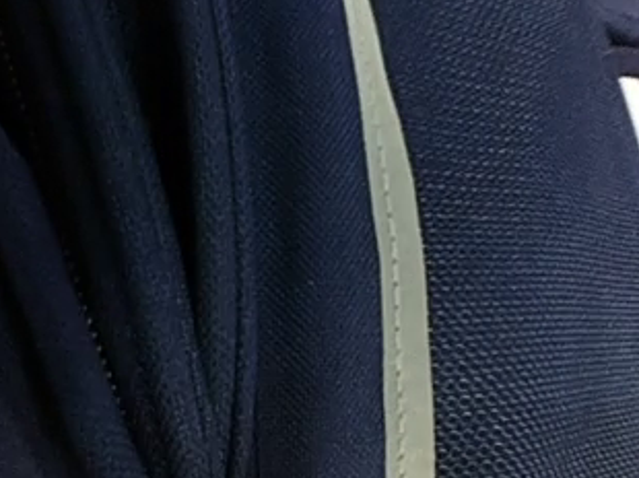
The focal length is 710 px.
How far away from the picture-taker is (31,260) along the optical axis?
3.05 inches

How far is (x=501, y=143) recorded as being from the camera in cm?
13.9

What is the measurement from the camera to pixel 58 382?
0.249 ft

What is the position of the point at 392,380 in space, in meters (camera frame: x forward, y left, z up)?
(0.110, -0.012, -0.022)

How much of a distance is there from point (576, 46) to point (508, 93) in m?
0.039

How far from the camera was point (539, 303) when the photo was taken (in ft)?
0.451

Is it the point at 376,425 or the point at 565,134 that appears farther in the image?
the point at 565,134

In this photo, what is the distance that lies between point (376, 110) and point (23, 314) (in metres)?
0.066

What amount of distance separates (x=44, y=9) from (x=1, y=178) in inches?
0.87

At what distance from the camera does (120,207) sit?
80 mm

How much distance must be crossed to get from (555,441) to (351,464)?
5.2 cm

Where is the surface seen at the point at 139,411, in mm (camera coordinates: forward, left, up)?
(79, 20, -20)

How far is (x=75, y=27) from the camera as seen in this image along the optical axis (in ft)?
0.266

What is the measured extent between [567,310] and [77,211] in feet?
0.340

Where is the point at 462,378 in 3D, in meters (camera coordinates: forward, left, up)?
(0.121, -0.025, -0.024)

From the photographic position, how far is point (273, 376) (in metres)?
0.098

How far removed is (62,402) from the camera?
75mm

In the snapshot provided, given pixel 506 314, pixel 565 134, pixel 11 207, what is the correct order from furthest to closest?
pixel 565 134 → pixel 506 314 → pixel 11 207

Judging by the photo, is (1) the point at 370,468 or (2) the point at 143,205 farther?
(1) the point at 370,468

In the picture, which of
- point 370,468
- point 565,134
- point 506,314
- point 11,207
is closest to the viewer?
point 11,207

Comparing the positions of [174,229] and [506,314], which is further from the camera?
[506,314]

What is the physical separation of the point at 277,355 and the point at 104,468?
0.031 metres

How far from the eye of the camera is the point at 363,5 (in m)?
0.117
